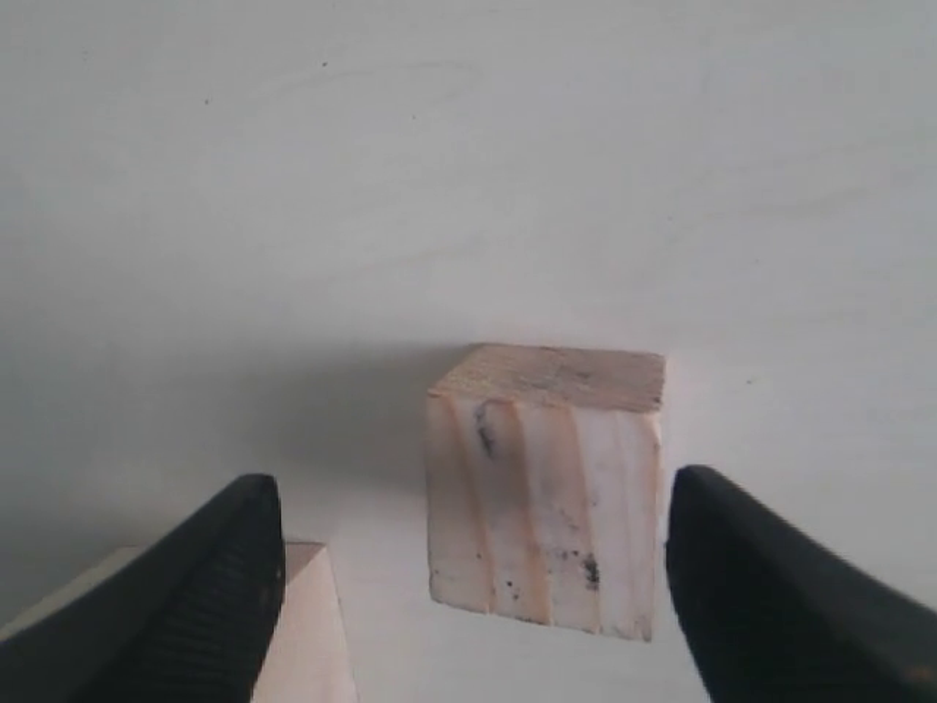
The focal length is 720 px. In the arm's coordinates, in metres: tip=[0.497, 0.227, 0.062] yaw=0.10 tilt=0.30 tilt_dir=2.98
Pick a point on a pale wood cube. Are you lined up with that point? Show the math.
Pale wood cube: pixel (545, 435)
Going straight down, the gripper lands at: (517, 443)
Gap right in the picture ~ 0.006 m
Gap up in the picture ~ 0.002 m
Picture right, in the arm's axes = (cos(yaw), sin(yaw)) = (cos(0.10), sin(0.10)) = (0.995, 0.100)
Picture up, in the arm's axes = (-sin(yaw), cos(yaw)) = (-0.100, 0.995)
Move = gap right * picture right + gap up * picture up = 0.006 * (0.995, 0.100) + 0.002 * (-0.100, 0.995) = (0.006, 0.003) m
New position = tip + move = (0.497, 0.227) + (0.006, 0.003) = (0.503, 0.230) m
Length of the move = sqrt(0.006**2 + 0.003**2) = 0.007 m
Lined up (within 0.02 m)? 0.007 < 0.02, so yes
